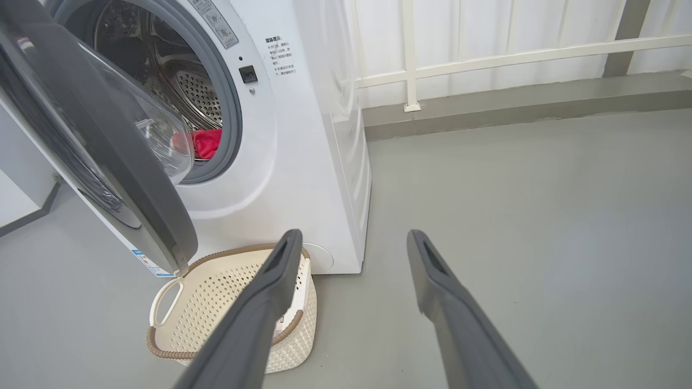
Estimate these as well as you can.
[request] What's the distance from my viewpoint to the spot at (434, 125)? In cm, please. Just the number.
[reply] 114.7
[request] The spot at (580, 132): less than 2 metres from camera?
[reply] Yes.
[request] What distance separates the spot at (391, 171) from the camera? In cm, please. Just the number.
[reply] 99.4
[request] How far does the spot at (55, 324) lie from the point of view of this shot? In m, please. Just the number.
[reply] 0.727
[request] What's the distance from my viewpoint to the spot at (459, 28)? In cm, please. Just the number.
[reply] 106.1
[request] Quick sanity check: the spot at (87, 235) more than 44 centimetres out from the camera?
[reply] Yes.
